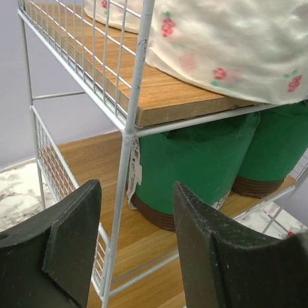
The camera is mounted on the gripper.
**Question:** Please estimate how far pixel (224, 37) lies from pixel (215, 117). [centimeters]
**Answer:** 4.0 cm

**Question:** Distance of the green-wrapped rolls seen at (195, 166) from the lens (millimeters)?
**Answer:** 209 mm

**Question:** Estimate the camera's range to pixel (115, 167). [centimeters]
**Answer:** 32.1 cm

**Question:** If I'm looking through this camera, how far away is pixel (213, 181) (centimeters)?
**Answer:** 22.7 cm

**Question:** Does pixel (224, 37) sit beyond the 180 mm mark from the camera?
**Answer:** No

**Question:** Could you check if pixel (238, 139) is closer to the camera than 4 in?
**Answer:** No

